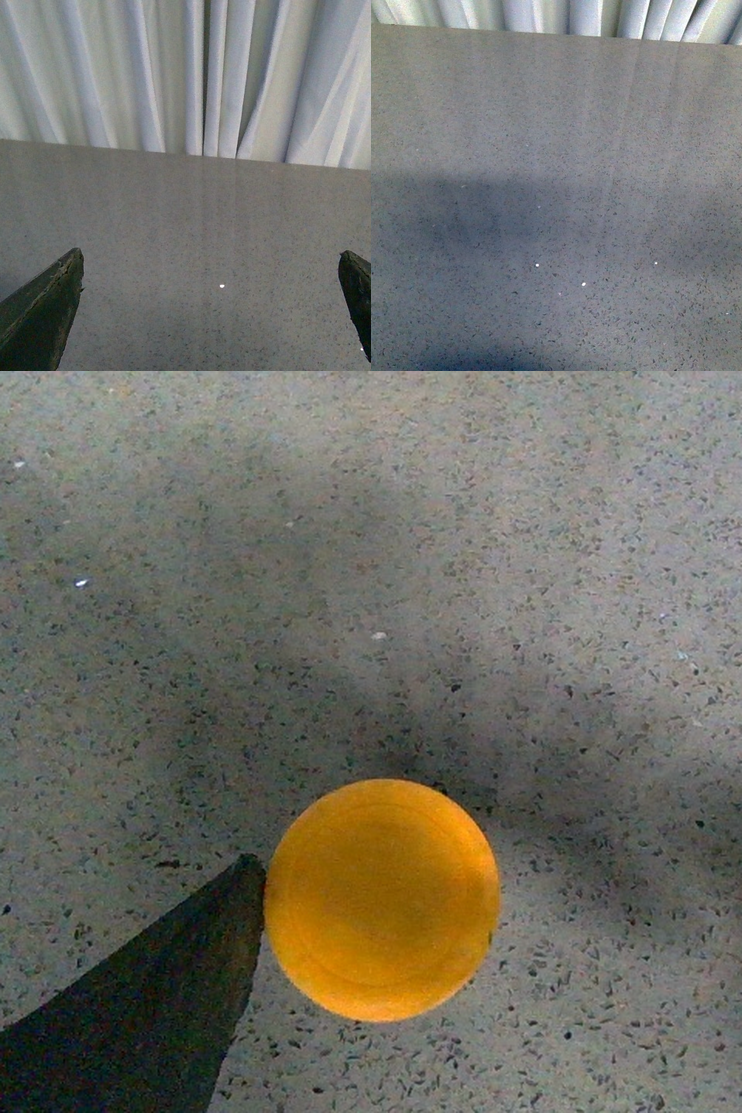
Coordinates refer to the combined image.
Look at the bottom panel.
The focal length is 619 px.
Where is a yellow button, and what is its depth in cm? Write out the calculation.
Location: (382, 898)
Endpoints: (382, 780), (382, 1022)
Apparent size = 1022 - 780 = 242 px
Real size ≈ 3.8 cm
Distance = focal length * real size / apparent size = 619 * 3.8 / 242 = 9.7 cm
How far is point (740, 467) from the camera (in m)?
0.222
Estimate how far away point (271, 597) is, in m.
0.206
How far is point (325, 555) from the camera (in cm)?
21.2
